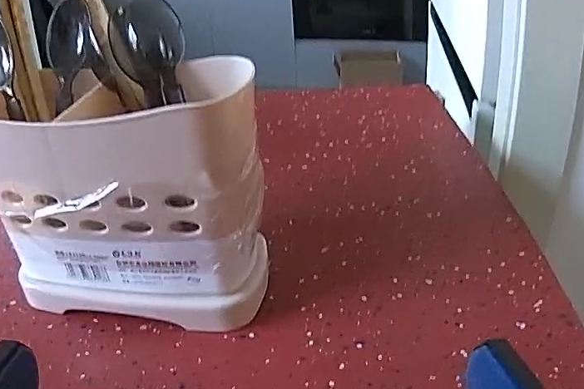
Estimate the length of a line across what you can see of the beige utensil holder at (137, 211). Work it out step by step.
True size ~ 12.7 cm
Opposite edges: (106, 89), (141, 316)
Apparent size = sqrt((141 - 106)**2 + (316 - 89)**2) = 230 px
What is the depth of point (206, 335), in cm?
27.7
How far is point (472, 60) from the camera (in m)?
0.67
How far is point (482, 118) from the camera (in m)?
0.61
